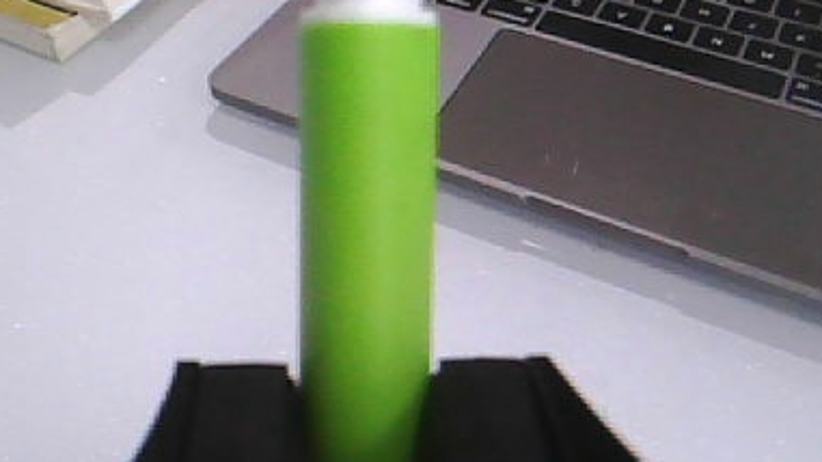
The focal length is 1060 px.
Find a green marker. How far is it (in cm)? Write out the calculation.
Location: (370, 37)
Edge pixels: (303, 331), (430, 331)
Span in the image = 430 − 303 = 127 px
True span ≈ 1.3 cm
Distance from the camera = focal length × true span ÷ span in the image = 1060 × 1.3 ÷ 127 = 10.9 cm
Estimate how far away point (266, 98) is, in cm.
38.4
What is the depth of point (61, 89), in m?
0.401
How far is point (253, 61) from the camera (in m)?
0.401
